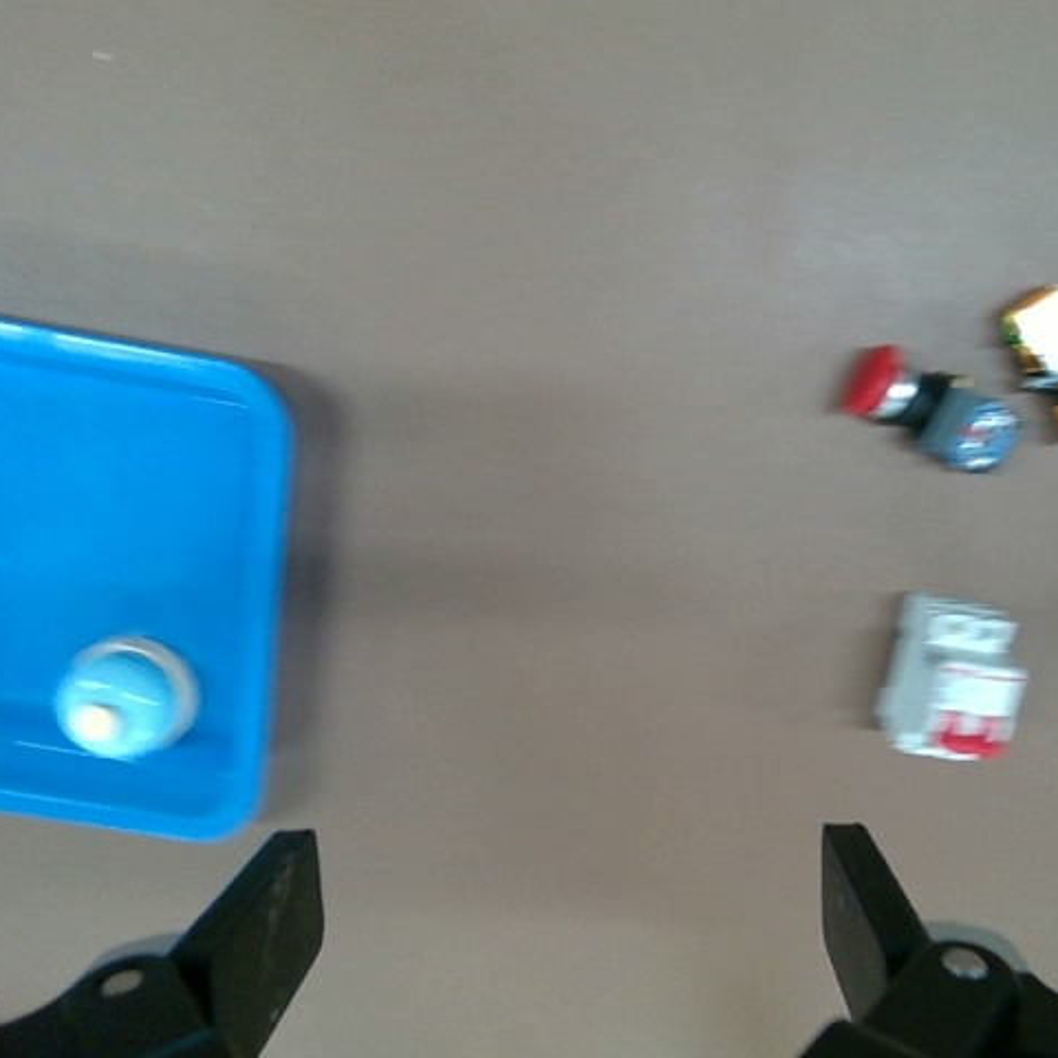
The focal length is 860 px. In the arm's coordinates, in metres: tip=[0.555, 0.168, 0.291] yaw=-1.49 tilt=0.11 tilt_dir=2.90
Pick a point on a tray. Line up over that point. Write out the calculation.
Tray: at (247, 441)
Where the gripper would land: (619, 522)
Error right in the picture ≈ -0.190 m
Error up in the picture ≈ 0.045 m
Picture right, in the arm's axes = (cos(yaw), sin(yaw)) = (cos(-1.49), sin(-1.49)) = (0.081, -0.997)
Picture up, in the arm's axes = (-sin(yaw), cos(yaw)) = (0.997, 0.081)
Move = error right × picture right + error up × picture up = -0.190 × (0.081, -0.997) + 0.045 × (0.997, 0.081) = (0.029, 0.193) m
Target = tip + move = (0.555, 0.168) + (0.029, 0.193) = (0.584, 0.361) m
Distance to move = √(0.029² + 0.193²) = 0.195 m
Lined up already (within 0.02 m)? 0.195 ≥ 0.02, so no
